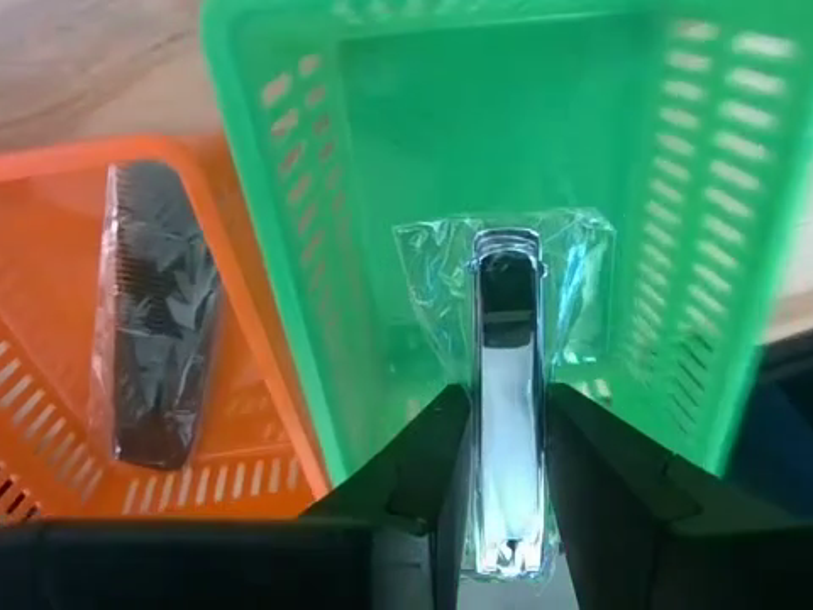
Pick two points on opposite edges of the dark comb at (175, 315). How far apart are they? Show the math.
Actual size ≈ 3.6 cm
Opposite edges: (99, 311), (217, 318)
Size in the image = √((217 − 99)² + (318 − 311)²) = 118 px
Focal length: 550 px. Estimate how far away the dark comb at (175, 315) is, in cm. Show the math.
Distance = focal length × actual size ÷ size in the image = 550 × 3.6 ÷ 118 = 16.8 cm
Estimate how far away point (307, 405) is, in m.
0.137
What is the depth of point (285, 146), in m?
0.111
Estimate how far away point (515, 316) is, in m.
0.103
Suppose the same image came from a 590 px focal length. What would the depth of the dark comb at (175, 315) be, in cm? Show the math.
Distance = focal length × actual size ÷ size in the image = 590 × 3.6 ÷ 118 = 18.0 cm
